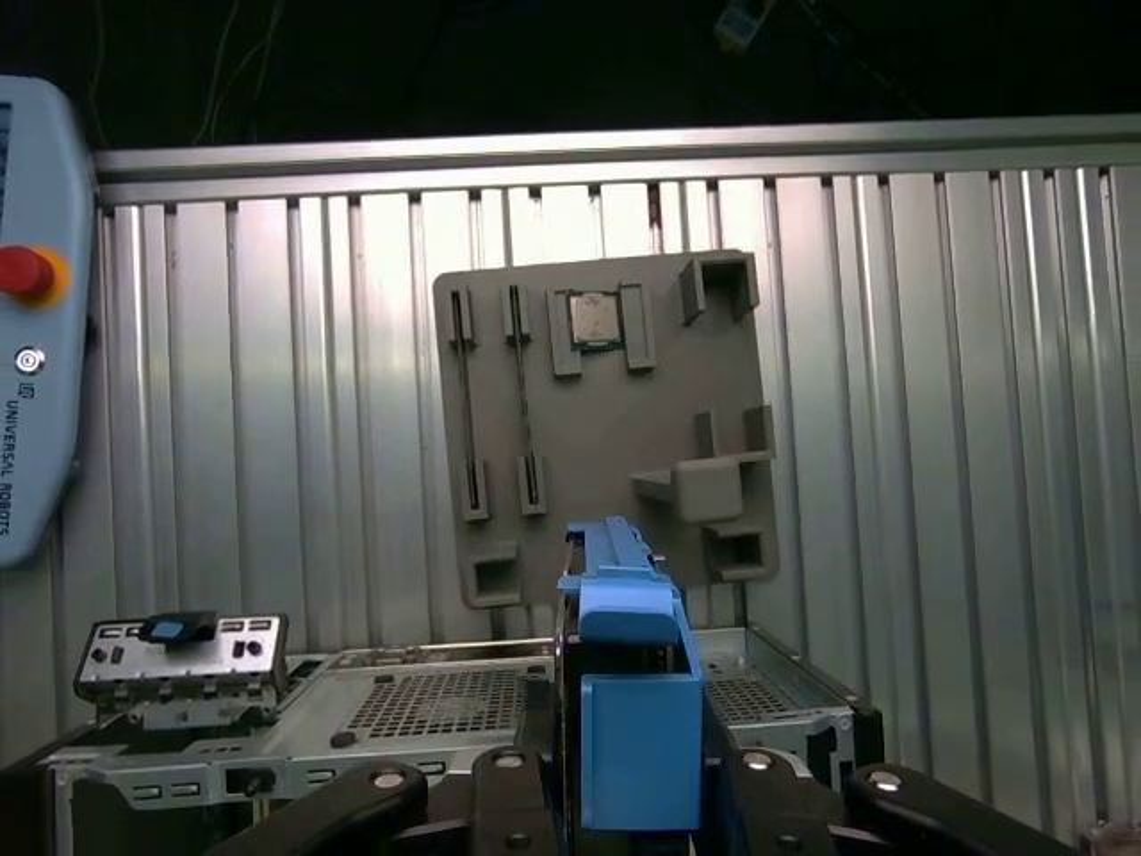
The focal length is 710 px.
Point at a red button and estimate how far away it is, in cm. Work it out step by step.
Pixel: (25, 271)
Edges: (26, 248), (26, 298)
Size in the image = 298 - 248 = 50 px
Real size ≈ 2.8 cm
Depth = focal length · real size / size in the image = 710 · 2.8 / 50 = 39.8 cm
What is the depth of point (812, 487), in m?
0.470
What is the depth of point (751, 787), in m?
0.102
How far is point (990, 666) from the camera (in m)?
0.470
